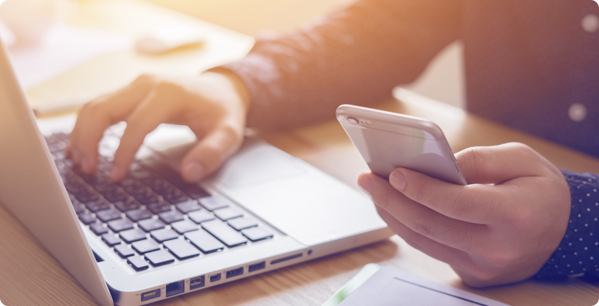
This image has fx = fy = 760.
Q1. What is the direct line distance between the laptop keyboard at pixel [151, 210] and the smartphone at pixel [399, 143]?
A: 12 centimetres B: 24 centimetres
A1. B

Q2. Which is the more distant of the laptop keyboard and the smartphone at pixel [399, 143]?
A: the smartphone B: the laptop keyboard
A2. B

